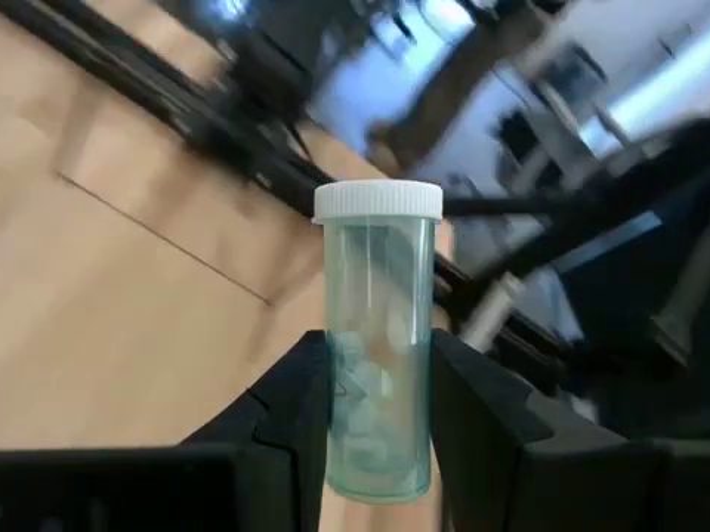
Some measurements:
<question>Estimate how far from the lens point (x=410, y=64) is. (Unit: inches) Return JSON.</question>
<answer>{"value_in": 128.3}</answer>
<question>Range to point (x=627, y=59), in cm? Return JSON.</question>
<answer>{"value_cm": 361.1}</answer>
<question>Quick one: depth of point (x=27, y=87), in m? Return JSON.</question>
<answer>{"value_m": 0.443}</answer>
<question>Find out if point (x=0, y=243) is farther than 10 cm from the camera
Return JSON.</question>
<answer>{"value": true}</answer>
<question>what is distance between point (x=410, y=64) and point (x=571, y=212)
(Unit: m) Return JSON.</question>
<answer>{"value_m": 3.032}</answer>
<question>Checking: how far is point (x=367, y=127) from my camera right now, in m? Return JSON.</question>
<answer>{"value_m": 2.449}</answer>
